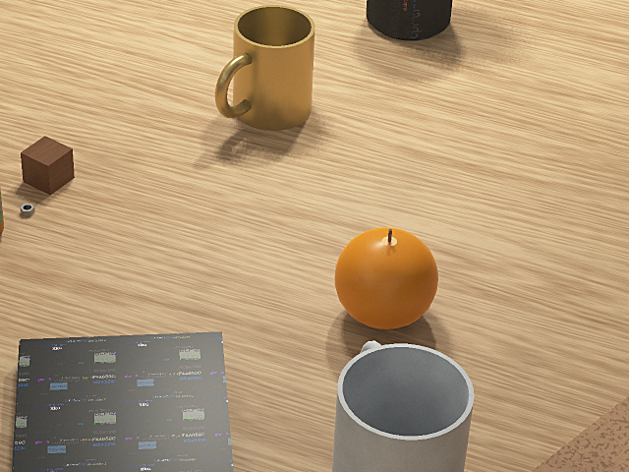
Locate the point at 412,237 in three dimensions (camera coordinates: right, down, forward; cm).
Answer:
(6.9, 0.1, 116.6)

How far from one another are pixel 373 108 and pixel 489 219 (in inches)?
6.72

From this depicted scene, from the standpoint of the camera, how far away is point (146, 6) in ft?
4.97

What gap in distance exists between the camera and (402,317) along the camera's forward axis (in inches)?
45.37

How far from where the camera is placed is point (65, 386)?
43.32 inches

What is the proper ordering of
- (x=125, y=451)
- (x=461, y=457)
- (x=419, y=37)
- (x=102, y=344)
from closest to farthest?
1. (x=461, y=457)
2. (x=125, y=451)
3. (x=102, y=344)
4. (x=419, y=37)

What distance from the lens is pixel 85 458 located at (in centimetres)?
105.1

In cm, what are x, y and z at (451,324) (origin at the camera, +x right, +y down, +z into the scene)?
(9.9, 6.4, 119.1)

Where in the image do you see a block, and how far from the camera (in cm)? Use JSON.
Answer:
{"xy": [47, 165], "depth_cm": 127.3}

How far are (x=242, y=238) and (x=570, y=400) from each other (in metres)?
0.28

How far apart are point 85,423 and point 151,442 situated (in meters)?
0.05

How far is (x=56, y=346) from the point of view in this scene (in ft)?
3.71

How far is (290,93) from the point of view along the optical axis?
1.35 m

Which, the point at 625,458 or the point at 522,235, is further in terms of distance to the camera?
the point at 522,235

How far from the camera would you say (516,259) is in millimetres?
1252

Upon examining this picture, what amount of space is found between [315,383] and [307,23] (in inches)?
13.95

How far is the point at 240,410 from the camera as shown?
1.12 meters

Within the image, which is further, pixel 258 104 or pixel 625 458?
pixel 258 104
